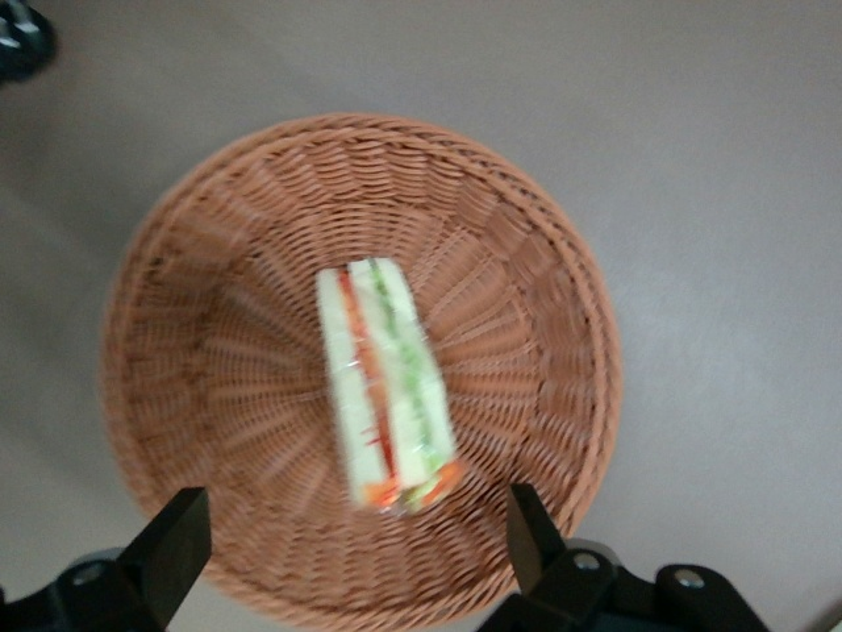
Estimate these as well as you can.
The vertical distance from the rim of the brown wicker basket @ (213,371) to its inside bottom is 4.5 centimetres.
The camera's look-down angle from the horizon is 84 deg.
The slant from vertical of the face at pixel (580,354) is 31 deg.
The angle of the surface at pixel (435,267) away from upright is 89 deg.
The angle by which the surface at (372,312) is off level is 51 deg.
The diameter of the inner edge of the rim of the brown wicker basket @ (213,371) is 27.2 centimetres.
